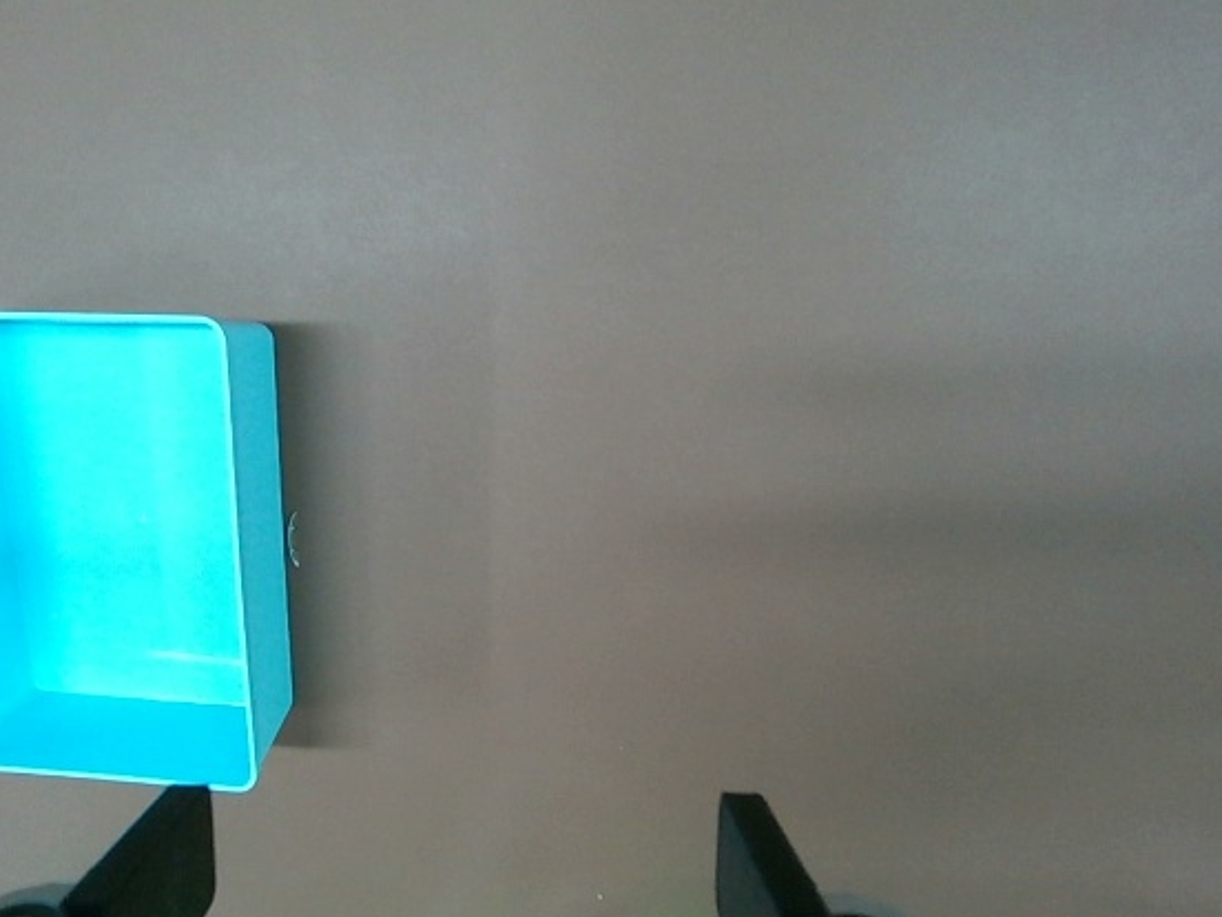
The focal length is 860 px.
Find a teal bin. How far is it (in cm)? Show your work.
Pixel: (78, 464)
Opposite edges: (66, 314), (84, 777)
Size in the image = √((84 − 66)² + (777 − 314)²) = 463 px
True size ≈ 33.1 cm
Distance from the camera = focal length × true size ÷ size in the image = 860 × 33.1 ÷ 463 = 61.5 cm
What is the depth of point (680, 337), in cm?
58.0
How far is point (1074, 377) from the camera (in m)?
0.56
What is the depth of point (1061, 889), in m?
0.66
